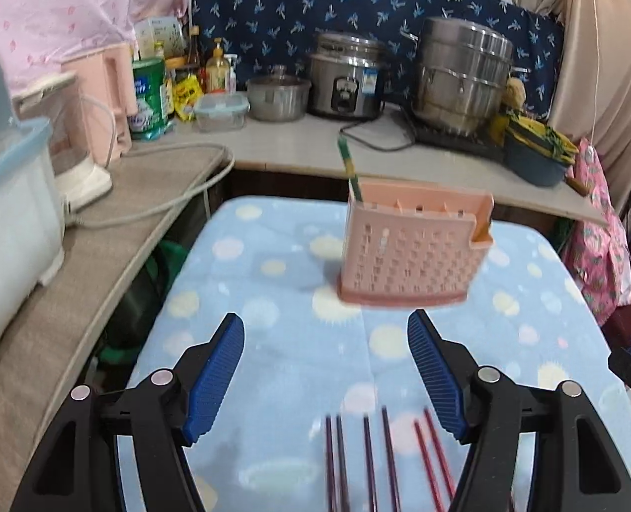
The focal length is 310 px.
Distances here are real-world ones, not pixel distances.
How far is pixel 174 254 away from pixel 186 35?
0.891m

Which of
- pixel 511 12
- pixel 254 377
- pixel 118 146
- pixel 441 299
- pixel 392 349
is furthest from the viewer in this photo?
pixel 511 12

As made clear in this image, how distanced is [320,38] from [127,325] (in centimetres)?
85.9

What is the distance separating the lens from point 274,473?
227 millimetres

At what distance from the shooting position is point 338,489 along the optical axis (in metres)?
0.218

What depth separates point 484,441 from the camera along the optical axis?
5.1cm

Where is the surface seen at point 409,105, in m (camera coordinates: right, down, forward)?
(0.294, -0.469, 0.843)

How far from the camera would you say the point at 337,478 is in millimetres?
226

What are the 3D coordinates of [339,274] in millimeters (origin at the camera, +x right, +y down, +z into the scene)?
(33, 26, 420)

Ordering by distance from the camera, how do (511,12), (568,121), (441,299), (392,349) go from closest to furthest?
(392,349), (441,299), (511,12), (568,121)

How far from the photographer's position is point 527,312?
375mm

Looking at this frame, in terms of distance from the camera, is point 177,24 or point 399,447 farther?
point 177,24

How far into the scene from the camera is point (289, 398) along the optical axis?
28.8 centimetres

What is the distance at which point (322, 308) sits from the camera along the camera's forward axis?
379mm

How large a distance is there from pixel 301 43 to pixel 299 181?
2.138 feet

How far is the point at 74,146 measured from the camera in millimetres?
440

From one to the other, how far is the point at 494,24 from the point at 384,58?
1.711 ft

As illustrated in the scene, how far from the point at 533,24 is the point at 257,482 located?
1.428 meters

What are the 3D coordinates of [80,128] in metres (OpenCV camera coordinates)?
(-0.443, -0.226, 0.406)

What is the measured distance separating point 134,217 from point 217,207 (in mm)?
371

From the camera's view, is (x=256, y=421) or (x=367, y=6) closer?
(x=256, y=421)

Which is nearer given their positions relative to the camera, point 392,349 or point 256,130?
point 392,349

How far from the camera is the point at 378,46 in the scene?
70.1 centimetres
